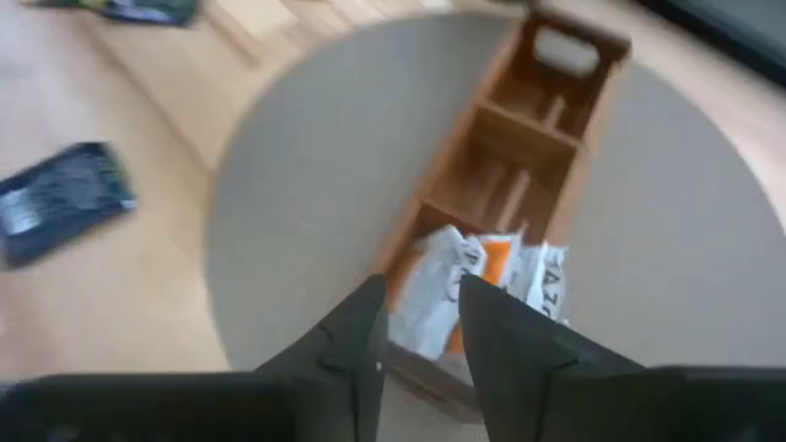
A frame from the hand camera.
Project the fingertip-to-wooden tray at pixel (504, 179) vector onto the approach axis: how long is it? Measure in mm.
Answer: 164mm
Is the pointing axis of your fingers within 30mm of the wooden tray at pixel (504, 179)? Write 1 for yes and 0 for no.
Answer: 0
